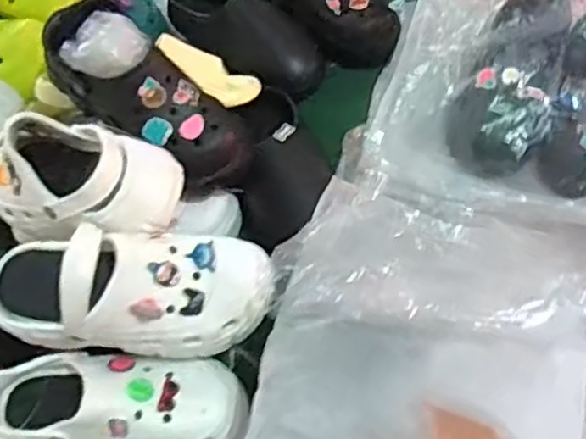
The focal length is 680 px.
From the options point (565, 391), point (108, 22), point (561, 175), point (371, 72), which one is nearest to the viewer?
point (565, 391)

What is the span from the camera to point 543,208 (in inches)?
27.03

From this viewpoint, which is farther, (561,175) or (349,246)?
(561,175)

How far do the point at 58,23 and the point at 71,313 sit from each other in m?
0.306

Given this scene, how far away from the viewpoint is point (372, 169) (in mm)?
726

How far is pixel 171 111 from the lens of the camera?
701 mm

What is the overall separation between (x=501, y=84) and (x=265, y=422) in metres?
0.474

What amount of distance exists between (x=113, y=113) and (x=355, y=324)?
330mm

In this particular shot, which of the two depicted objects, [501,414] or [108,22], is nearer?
[501,414]

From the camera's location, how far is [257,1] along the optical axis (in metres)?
0.890

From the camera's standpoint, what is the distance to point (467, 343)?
62.0 centimetres

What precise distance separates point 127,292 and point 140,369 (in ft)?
0.352

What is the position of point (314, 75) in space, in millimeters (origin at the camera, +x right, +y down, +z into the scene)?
(31, -192, 903)

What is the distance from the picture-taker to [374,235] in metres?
0.667

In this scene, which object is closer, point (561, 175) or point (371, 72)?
point (561, 175)

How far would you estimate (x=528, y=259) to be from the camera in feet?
2.138

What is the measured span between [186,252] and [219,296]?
4.8 cm

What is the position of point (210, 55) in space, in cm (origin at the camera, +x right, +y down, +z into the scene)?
(-9.8, -20.2, 84.8)

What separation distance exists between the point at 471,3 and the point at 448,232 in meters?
0.365

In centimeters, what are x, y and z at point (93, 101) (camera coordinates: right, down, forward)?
(-19.9, -12.0, 71.1)

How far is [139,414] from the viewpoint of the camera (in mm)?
618

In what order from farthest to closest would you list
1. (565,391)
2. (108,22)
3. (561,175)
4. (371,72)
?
(371,72)
(561,175)
(108,22)
(565,391)

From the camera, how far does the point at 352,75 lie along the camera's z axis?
2.970ft
